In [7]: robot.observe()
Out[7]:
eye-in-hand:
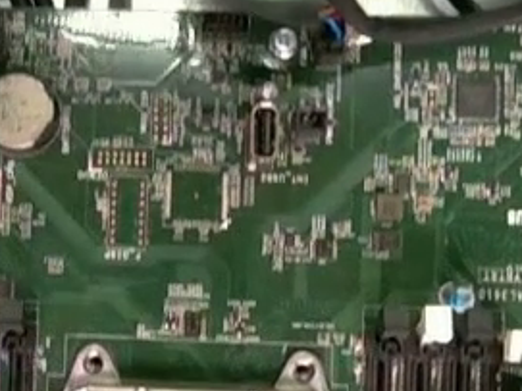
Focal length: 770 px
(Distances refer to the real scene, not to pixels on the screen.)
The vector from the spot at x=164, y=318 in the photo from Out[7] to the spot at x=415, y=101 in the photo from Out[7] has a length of 89mm.
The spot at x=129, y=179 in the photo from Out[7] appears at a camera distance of 205mm.
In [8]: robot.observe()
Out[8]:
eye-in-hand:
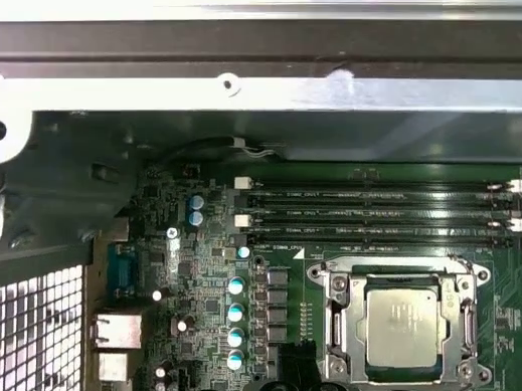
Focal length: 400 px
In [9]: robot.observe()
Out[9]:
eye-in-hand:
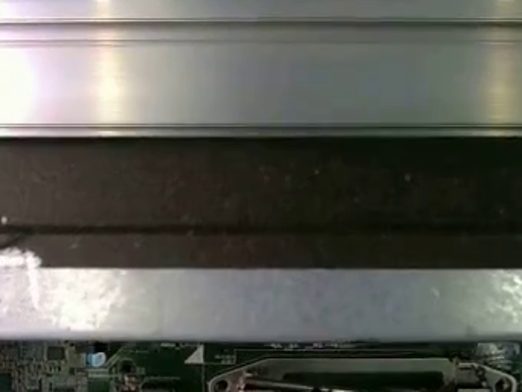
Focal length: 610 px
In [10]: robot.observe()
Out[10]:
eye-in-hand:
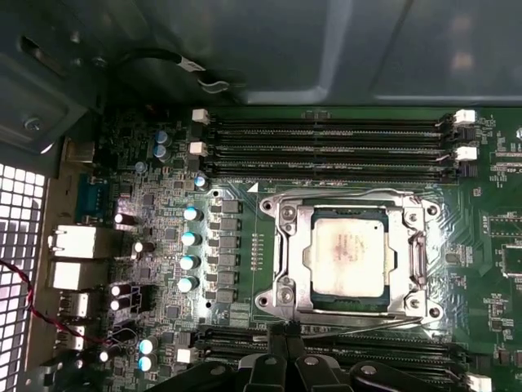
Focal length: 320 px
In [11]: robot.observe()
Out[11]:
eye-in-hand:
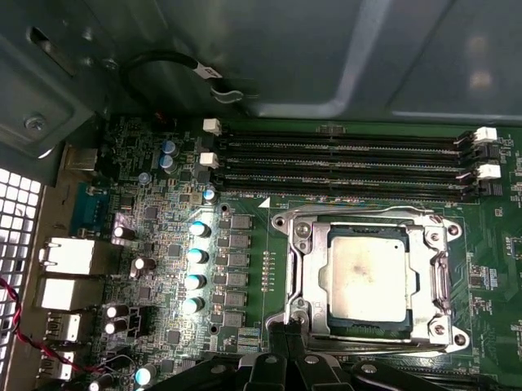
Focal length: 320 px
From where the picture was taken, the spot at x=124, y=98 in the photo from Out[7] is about 207mm away.
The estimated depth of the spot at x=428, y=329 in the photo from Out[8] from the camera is 215mm.
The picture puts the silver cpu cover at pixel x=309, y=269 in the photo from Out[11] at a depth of 170mm.
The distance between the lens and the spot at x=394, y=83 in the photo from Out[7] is 215mm.
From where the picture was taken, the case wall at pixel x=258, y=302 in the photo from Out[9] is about 55mm away.
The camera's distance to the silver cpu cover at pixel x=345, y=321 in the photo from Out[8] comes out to 218mm.
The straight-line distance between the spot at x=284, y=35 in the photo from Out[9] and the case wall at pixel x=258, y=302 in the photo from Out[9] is 192mm.
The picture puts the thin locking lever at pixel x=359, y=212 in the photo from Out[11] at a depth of 178mm.
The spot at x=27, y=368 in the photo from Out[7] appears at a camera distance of 194mm.
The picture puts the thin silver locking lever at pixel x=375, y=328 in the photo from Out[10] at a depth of 176mm.
